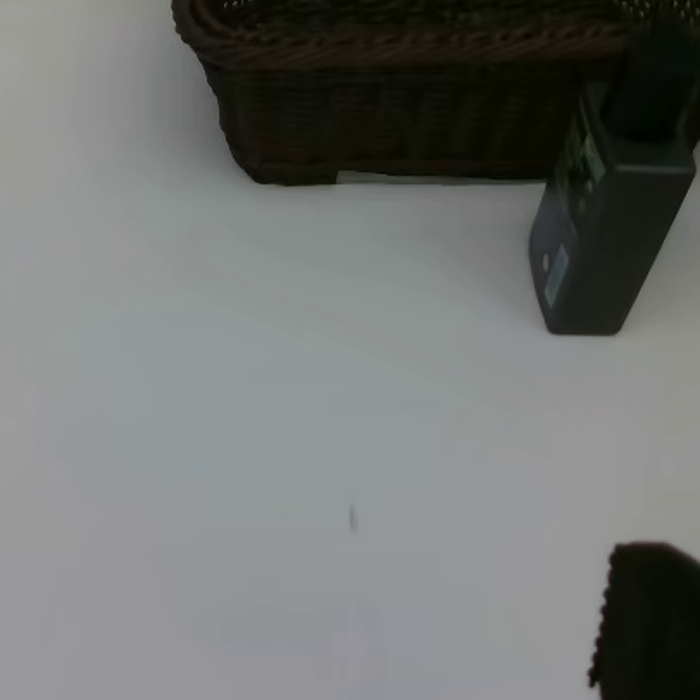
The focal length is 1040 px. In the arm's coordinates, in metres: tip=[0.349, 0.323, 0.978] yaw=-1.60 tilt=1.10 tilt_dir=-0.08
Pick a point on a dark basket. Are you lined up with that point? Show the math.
Dark basket: pixel (411, 97)
Spot straight below the gripper: below the image
Offset right in the image ~ 0.101 m
Offset up in the image ~ 0.335 m
Image right, in the arm's axes = (cos(yaw), sin(yaw)) = (cos(-1.60), sin(-1.60)) = (-0.029, -1.000)
Image up, in the arm's axes = (-sin(yaw), cos(yaw)) = (1.000, -0.029)
Move = offset right * image right + offset up * image up = 0.101 * (-0.029, -1.000) + 0.335 * (1.000, -0.029) = (0.332, -0.111) m
Goal = tip + move = (0.349, 0.323) + (0.332, -0.111) = (0.681, 0.212) m
Length of the move = sqrt(0.332**2 + (-0.111)**2) = 0.350 m
Lined up (within 0.02 m)? 0.350 >= 0.02, so no
